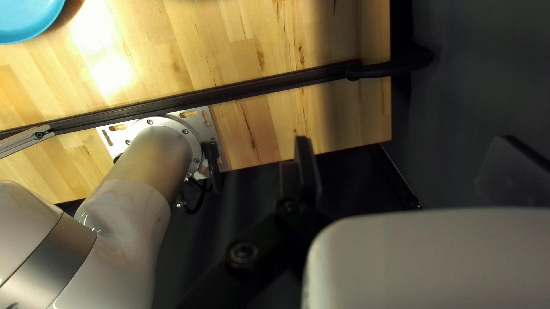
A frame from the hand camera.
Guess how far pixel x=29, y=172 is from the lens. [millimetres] 532 mm
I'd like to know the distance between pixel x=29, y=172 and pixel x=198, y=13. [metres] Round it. 0.41 m
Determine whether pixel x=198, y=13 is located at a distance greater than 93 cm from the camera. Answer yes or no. no
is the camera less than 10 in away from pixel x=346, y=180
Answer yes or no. no
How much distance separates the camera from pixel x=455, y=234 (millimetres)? 72 mm
